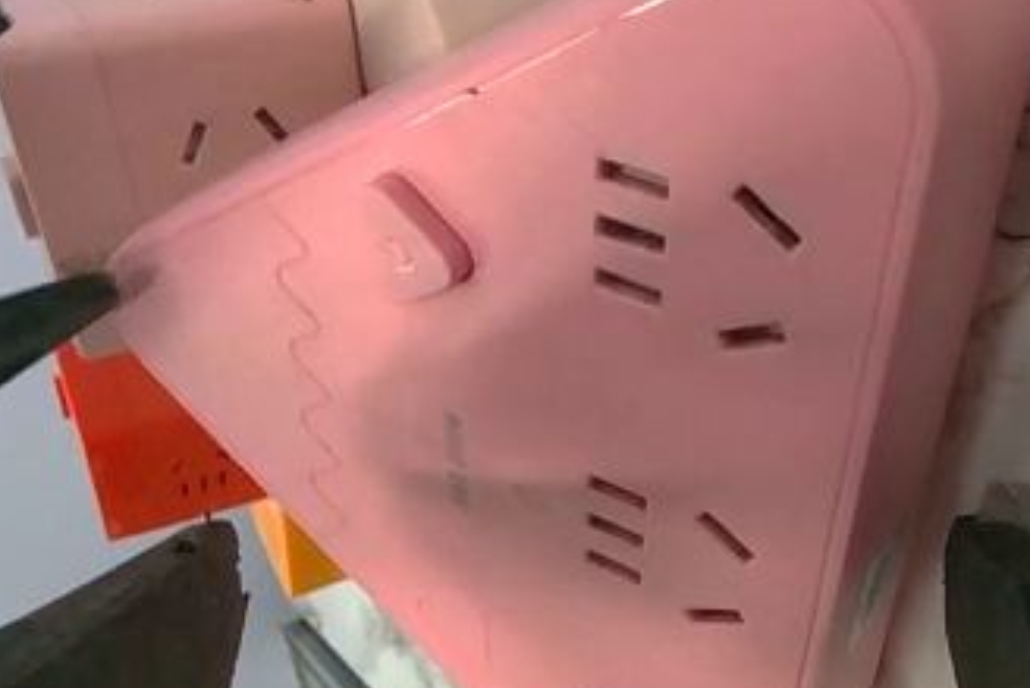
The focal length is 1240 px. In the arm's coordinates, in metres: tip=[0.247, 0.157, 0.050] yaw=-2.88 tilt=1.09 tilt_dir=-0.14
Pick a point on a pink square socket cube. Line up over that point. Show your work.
Pink square socket cube: pixel (164, 54)
Spot straight below the gripper: (613, 550)
Gap right in the image ≈ -0.107 m
Gap up in the image ≈ 0.041 m
Image right, in the arm's axes = (cos(yaw), sin(yaw)) = (cos(-2.88), sin(-2.88)) = (-0.966, -0.259)
Image up, in the arm's axes = (-sin(yaw), cos(yaw)) = (0.259, -0.966)
Move = gap right · image right + gap up · image up = -0.107 · (-0.966, -0.259) + 0.041 · (0.259, -0.966) = (0.114, -0.012) m
New position = tip + move = (0.247, 0.157) + (0.114, -0.012) = (0.361, 0.145) m
Distance to move = √(0.114² + (-0.012)²) = 0.115 m
Lined up before moving (within 0.02 m)? 0.115 ≥ 0.02, so no
